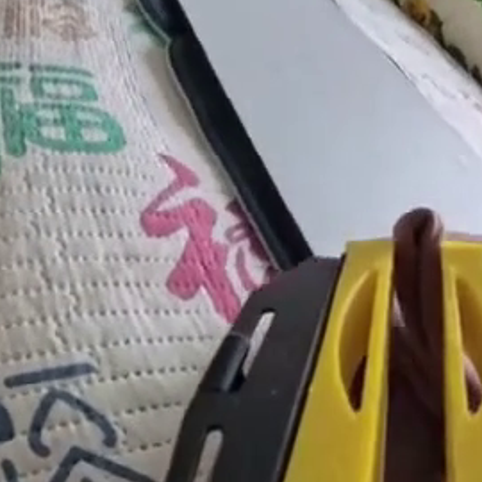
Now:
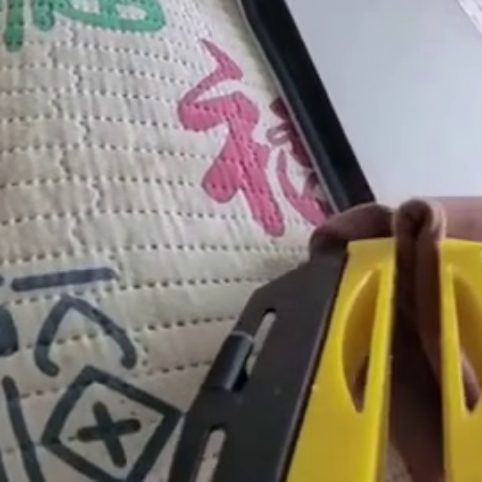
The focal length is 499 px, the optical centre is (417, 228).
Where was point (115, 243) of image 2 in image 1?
[92, 342]
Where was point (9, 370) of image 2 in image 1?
[8, 454]
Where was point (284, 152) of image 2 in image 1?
[242, 249]
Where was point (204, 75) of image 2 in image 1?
[163, 187]
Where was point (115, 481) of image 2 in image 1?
out of view
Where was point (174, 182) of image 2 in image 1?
[141, 285]
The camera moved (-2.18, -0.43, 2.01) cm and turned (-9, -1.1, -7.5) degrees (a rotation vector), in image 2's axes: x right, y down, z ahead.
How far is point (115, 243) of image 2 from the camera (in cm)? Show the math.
Same point in image 1: (92, 342)
Lens distortion: too large to triangulate
Estimated depth: about 14.7 cm
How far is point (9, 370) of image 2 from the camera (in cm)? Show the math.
Same point in image 1: (8, 454)
Lens distortion: too large to triangulate
Estimated depth: about 10.9 cm
